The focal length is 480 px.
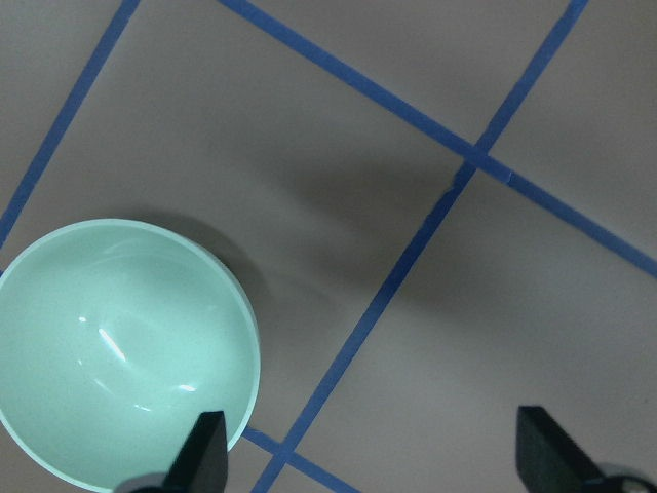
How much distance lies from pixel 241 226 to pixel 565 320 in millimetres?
213

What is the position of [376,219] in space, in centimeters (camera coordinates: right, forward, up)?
(2.8, 30.1, 1.8)

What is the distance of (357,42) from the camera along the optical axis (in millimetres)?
293

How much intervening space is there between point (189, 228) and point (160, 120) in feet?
0.230

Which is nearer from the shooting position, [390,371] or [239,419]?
[239,419]

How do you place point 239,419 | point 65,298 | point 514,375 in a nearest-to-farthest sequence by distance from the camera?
point 239,419
point 65,298
point 514,375

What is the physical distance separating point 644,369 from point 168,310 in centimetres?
30.4

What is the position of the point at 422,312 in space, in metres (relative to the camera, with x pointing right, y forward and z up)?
(0.058, 0.305, -0.041)

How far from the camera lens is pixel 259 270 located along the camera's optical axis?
306 mm

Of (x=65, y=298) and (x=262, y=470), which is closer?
(x=65, y=298)

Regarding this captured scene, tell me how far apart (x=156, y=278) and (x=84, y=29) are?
0.534 ft

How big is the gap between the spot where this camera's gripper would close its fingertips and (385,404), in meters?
0.158

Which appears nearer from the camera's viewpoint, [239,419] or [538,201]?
[239,419]

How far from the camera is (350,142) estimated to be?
298 millimetres

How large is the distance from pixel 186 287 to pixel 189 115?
108 mm

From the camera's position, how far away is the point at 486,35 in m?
0.290

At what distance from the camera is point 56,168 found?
0.306 meters

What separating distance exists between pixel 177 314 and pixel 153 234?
0.071 metres

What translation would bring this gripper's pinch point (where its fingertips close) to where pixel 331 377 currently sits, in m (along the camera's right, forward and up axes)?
(-0.013, 0.149, -0.026)

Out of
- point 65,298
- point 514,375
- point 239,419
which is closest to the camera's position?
point 239,419

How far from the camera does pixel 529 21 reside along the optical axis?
288 millimetres

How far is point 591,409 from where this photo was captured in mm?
304

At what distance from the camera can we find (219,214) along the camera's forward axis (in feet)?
0.998

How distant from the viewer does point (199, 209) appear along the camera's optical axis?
30.4 cm

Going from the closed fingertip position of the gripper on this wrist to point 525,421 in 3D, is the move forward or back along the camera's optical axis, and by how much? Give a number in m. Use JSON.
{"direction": "back", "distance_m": 0.021}

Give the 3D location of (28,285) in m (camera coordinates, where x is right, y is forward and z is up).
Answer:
(-0.161, 0.252, -0.019)

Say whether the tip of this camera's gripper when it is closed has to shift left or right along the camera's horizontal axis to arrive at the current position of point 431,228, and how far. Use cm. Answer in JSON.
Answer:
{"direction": "right", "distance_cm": 5.1}
